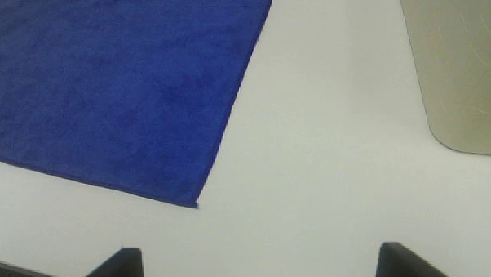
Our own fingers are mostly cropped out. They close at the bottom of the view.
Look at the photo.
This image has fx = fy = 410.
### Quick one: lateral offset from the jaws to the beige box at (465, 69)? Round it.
18 cm right to line up with the beige box at (465, 69).

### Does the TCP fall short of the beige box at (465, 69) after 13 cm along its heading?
Yes.

